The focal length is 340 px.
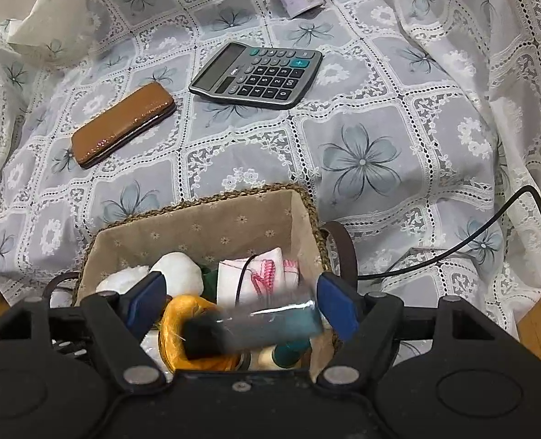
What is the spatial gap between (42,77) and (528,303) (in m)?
0.897

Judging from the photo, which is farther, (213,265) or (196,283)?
(213,265)

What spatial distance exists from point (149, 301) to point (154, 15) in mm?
590

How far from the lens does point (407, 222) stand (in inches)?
12.34

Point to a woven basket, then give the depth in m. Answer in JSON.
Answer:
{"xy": [198, 207], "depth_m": 0.323}

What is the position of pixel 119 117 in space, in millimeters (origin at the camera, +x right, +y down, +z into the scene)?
(-198, -133, 409)

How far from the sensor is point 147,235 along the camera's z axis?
1.110 ft

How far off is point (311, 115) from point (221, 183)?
0.114 meters

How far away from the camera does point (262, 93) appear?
14.66 inches

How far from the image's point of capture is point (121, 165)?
37.6 cm

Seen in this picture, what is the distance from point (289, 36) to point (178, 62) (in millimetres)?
183

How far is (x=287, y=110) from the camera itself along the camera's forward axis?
357 millimetres

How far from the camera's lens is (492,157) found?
0.928ft

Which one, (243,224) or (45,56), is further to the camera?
(45,56)

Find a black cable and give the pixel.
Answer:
(509, 204)

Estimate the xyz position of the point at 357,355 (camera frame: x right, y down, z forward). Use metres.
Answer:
(0.018, 0.028, 0.066)

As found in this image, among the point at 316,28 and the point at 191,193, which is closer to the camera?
the point at 191,193

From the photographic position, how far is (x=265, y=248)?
1.162ft

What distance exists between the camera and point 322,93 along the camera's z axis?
0.356 meters
